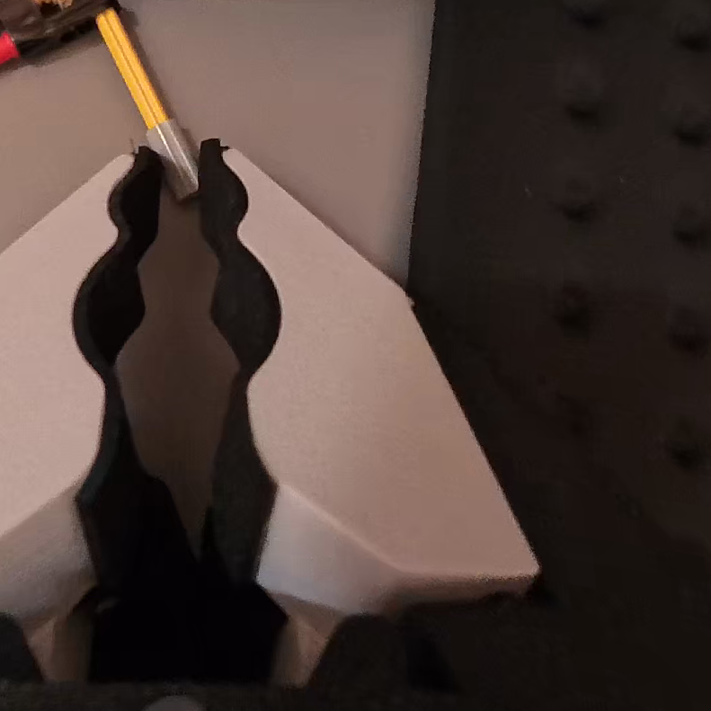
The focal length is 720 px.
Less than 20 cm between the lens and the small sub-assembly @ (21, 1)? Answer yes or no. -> yes
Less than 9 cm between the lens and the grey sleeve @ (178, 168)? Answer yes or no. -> no
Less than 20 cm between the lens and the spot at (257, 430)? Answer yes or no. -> yes
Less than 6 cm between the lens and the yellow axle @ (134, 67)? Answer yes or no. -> no
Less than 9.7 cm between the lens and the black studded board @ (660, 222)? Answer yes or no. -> no
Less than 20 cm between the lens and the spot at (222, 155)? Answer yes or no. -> yes
